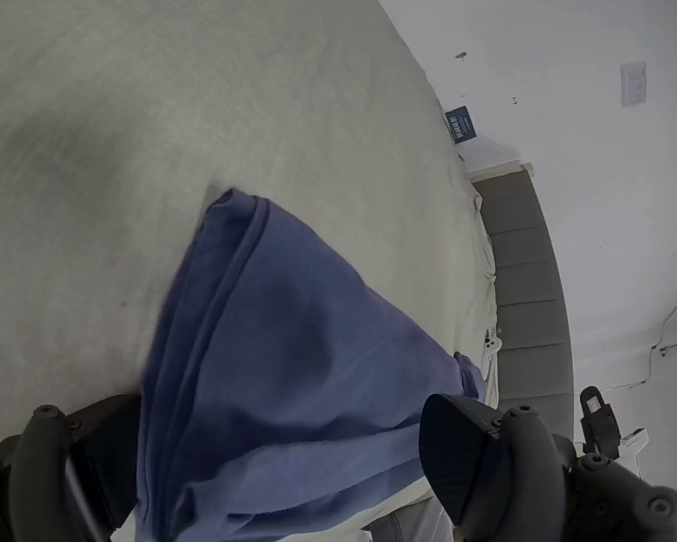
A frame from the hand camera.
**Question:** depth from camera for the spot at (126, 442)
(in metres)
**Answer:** 0.07 m

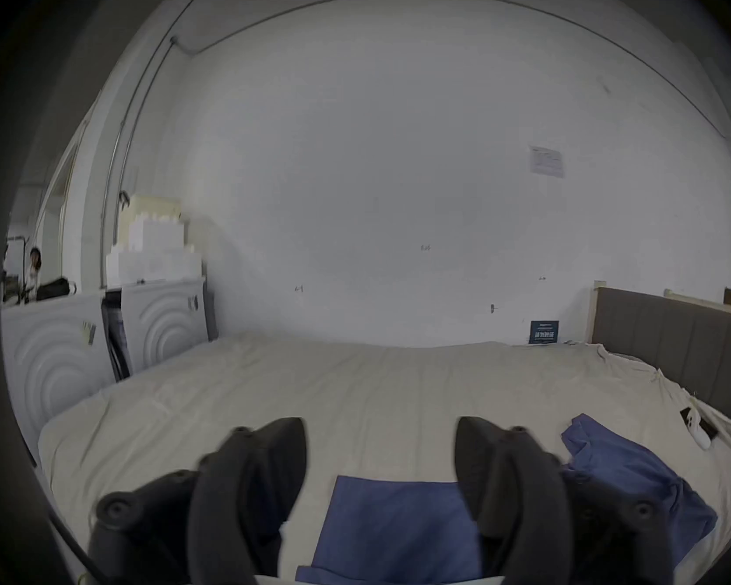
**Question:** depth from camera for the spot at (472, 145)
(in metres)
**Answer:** 1.03 m

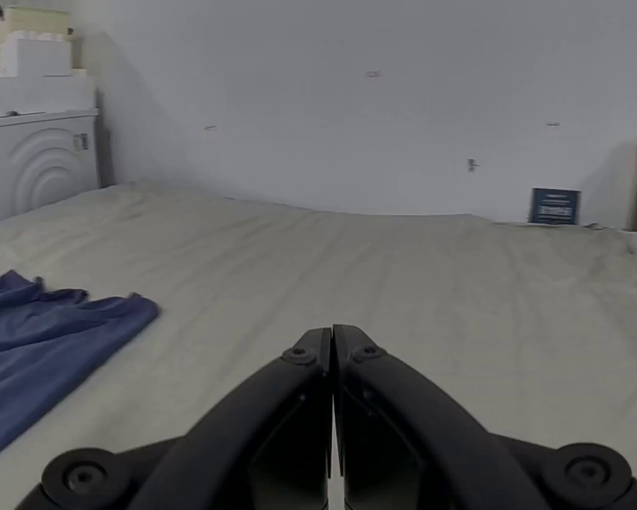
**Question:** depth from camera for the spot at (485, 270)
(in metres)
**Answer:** 0.72 m

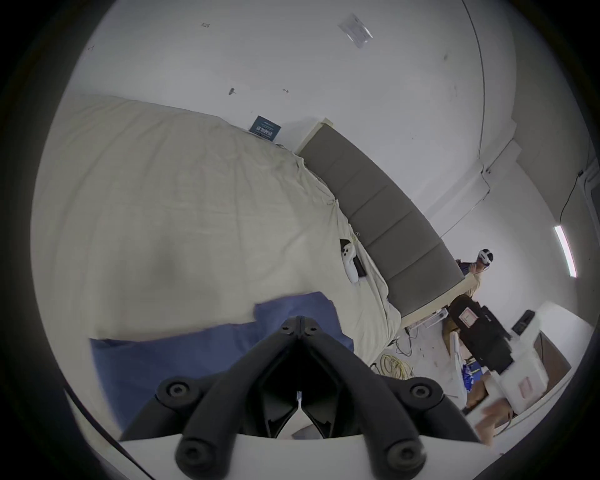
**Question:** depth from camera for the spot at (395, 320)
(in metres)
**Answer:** 0.54 m

